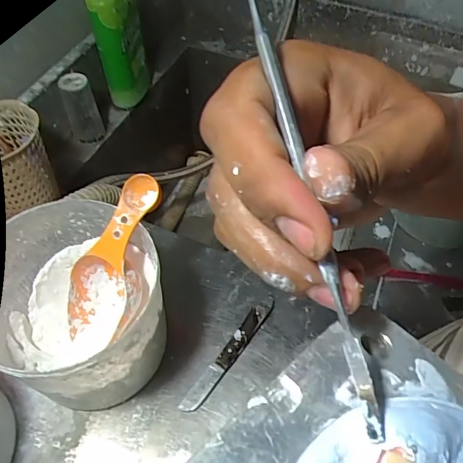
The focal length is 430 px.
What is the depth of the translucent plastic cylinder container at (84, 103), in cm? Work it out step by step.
Edge pixels: (69, 73), (92, 142)
Real size ≈ 10.6 cm
Size in the image = √((92 - 69)² + (142 - 73)²) = 73 px
Distance from the camera = focal length · real size / size in the image = 430 · 10.6 / 73 = 62.4 cm
